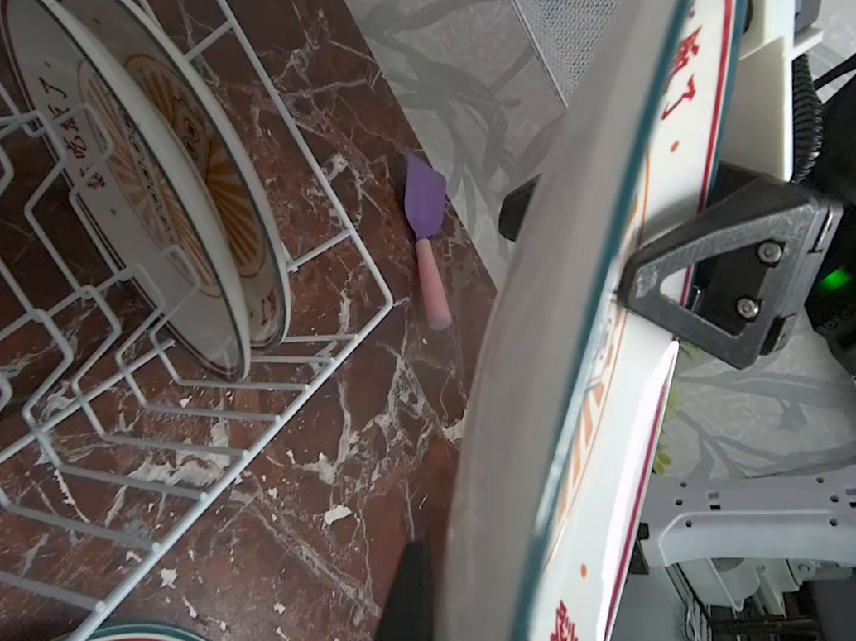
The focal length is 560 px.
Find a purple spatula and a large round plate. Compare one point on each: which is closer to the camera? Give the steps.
Purple spatula: at (427, 187), depth ≈ 67.5 cm
Large round plate: at (576, 363), depth ≈ 6.5 cm
Depths: 6.5 < 67.5
Answer: large round plate
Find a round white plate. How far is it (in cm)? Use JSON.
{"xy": [228, 156], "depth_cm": 22.8}
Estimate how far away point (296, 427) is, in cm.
43.1
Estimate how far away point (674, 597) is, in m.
0.90
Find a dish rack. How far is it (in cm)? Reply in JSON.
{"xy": [107, 356], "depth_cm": 33.5}
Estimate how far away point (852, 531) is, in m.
0.44
